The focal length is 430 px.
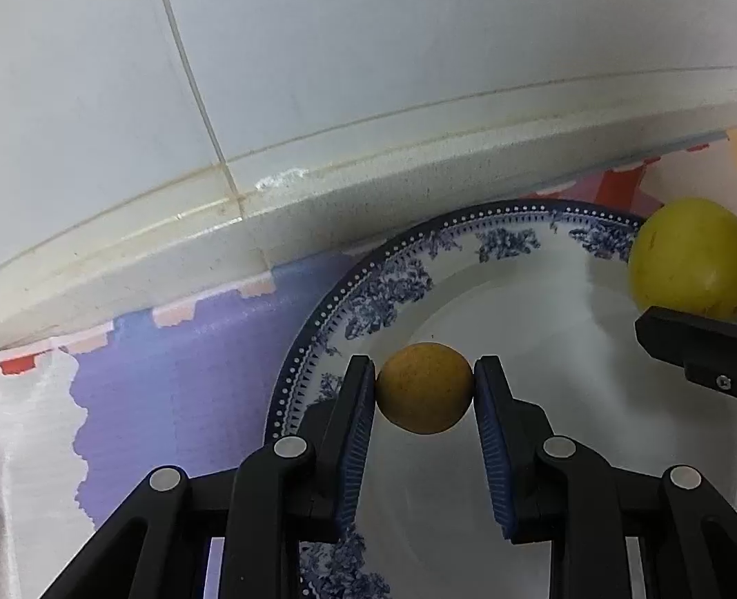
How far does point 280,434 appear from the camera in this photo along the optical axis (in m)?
0.143

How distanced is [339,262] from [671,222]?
13.4 cm

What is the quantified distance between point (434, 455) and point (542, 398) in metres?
0.045

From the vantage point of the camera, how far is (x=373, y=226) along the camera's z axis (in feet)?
0.622

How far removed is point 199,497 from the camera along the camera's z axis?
2.70 inches

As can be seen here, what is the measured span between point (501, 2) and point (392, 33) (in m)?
0.047

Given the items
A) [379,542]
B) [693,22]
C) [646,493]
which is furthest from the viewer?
[693,22]

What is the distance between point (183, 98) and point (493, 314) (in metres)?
0.148

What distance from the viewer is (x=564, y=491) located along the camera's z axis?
6.2 centimetres

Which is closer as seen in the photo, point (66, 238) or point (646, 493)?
point (646, 493)

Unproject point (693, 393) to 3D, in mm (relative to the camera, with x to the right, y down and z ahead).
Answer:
(128, 42, 131)

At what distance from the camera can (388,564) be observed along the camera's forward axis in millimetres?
118

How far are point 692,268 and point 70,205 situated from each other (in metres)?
0.234

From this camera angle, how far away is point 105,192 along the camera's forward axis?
0.151 m

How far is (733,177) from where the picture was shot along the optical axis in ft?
0.620

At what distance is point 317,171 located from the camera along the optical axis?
0.173 meters

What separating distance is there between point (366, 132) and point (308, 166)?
0.093 ft

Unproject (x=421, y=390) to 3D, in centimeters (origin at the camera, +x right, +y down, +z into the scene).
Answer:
(1.3, 2.3, 10.2)

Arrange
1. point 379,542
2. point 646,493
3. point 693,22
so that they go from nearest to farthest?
point 646,493 < point 379,542 < point 693,22

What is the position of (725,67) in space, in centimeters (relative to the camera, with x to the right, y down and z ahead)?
(23.7, -15.3, 17.6)

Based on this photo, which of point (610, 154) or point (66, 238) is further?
point (610, 154)

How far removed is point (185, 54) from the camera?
12.0cm

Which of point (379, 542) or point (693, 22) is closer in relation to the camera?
point (379, 542)
